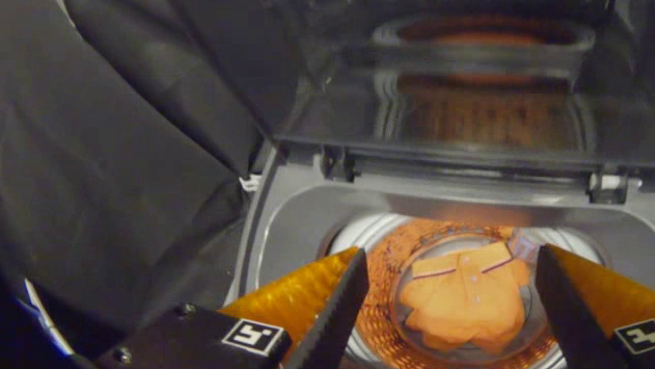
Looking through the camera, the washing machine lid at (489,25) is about 114 mm away.
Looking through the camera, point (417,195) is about 247 mm away.
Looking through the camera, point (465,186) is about 228 mm away.
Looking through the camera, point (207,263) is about 1208 mm away.
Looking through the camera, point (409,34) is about 138 mm away.
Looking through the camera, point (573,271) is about 102 mm away.
